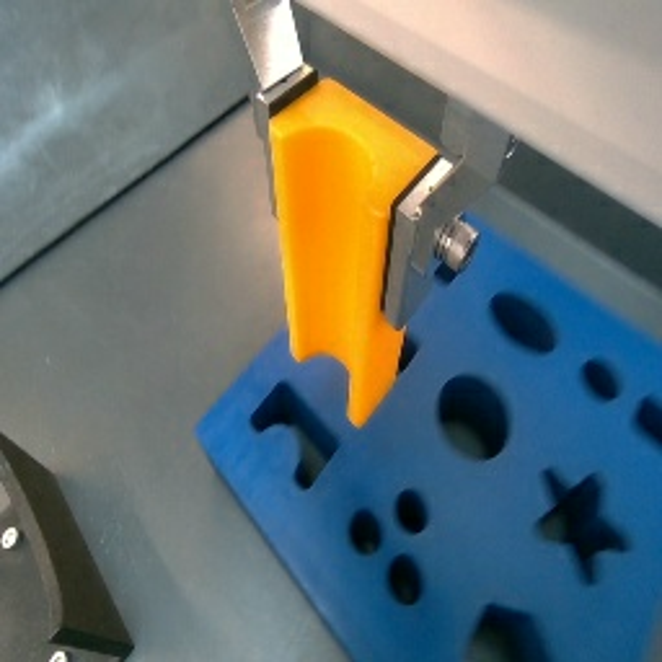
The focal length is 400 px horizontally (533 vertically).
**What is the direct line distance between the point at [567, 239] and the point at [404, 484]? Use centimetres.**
26 cm

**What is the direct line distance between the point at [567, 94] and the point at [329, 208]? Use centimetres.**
8 cm

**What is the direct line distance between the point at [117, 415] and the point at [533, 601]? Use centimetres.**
29 cm

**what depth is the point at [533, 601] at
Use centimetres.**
20 cm

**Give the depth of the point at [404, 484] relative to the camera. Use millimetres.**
225 mm

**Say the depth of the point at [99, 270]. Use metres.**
0.38 m

